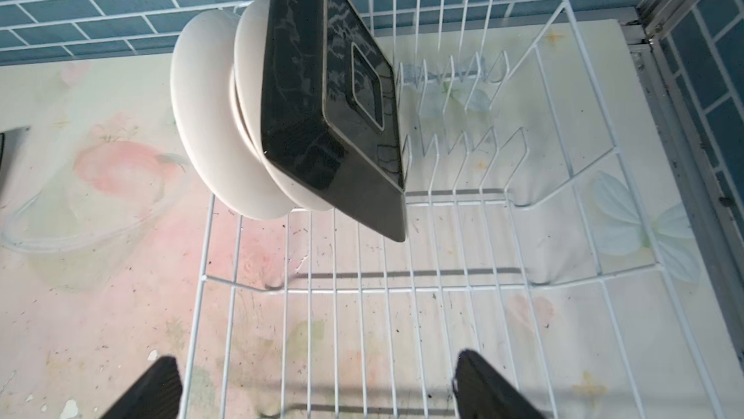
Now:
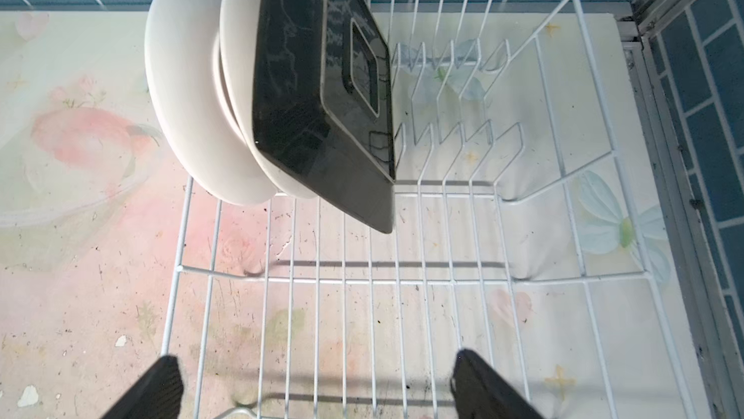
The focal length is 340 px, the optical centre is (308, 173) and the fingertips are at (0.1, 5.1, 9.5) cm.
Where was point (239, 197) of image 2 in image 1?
[258, 213]
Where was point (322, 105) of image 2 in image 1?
[326, 121]
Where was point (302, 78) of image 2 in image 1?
[307, 100]
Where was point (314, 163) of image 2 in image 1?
[324, 175]
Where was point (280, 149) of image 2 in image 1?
[291, 163]
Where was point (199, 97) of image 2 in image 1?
[219, 123]
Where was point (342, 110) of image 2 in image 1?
[347, 125]
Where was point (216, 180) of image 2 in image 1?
[236, 197]
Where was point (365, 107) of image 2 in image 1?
[370, 122]
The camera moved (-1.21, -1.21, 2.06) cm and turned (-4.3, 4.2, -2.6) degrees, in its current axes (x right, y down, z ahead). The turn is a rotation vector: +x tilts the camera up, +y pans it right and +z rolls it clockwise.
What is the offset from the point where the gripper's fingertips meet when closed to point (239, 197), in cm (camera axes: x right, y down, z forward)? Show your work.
In image 1: (258, 213)
Lens distortion: small, but non-square pixels can throw off triangulation
Estimated depth ≈ 30.1 cm
Right of the camera = (x − centre x) × depth ÷ focal length = (239 − 308) × 30.1 ÷ 340 = -6.1 cm
Down from the camera = (y − centre y) × depth ÷ focal length = (197 − 173) × 30.1 ÷ 340 = 2.1 cm
Offset = (right, down, depth) − fingertips = (-6.1, 2.1, 30.1) − (0.1, 5.1, 9.5) = (-6.2, -3.0, 20.6) cm
Between the fingers? no
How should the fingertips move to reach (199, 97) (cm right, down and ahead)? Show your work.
In image 1: (219, 123)
Lens distortion: small
Without the rotation = (219, 123) rotated by (4.3, -4.2, 2.6) degrees = (193, 90)
Shift in y = 90 − 97 = -7 px, too small to triangulate
Estimated depth ≈ 25.7 cm
Right of the camera ≈ -8.3 cm
Down from the camera ≈ -5.3 cm
Offset = (right, down, depth) − fingertips = (-8.3, -5.3, 25.7) − (0.1, 5.1, 9.5) = (-8.4, -10.4, 16.2) cm
Between the fingers? no
